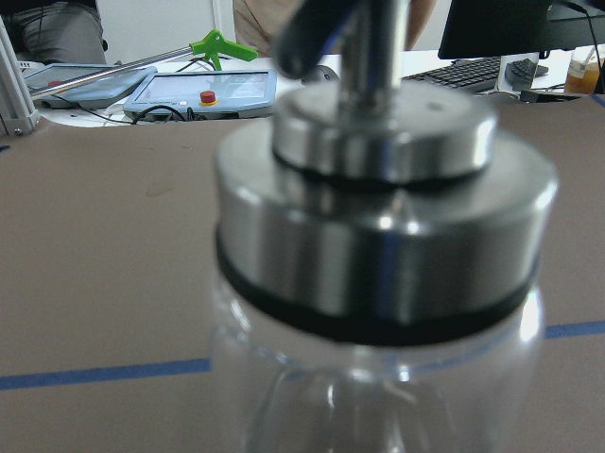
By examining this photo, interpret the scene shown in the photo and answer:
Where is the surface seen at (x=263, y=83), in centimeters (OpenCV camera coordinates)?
(-8.7, -30.4, 93.8)

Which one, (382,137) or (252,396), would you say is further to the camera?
(382,137)

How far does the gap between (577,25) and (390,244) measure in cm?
70.8

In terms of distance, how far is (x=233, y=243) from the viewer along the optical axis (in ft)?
0.994

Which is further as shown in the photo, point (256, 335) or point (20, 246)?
point (20, 246)

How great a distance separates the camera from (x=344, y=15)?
23.9 cm

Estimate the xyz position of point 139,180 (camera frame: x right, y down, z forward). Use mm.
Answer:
(-175, -47, 465)

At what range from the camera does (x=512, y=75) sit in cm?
85.3

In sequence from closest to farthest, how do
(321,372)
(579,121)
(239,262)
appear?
(321,372), (239,262), (579,121)

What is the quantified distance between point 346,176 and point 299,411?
15.4cm

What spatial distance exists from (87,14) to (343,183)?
57.49 inches

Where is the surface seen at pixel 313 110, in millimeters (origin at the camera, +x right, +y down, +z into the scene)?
(7, -85, 326)

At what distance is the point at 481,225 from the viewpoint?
1.005ft

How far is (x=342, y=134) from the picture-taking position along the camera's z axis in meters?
0.298

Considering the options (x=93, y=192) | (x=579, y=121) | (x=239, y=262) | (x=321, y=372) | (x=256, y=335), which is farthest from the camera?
(x=579, y=121)

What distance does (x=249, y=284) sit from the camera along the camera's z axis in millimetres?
292

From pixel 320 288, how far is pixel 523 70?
0.788 m

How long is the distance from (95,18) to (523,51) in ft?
4.337

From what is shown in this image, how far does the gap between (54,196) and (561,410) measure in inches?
18.23

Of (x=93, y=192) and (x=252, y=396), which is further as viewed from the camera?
(x=93, y=192)

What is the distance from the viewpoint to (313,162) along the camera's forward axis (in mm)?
307

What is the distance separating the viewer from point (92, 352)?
28.5 cm

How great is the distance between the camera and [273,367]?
0.256 metres
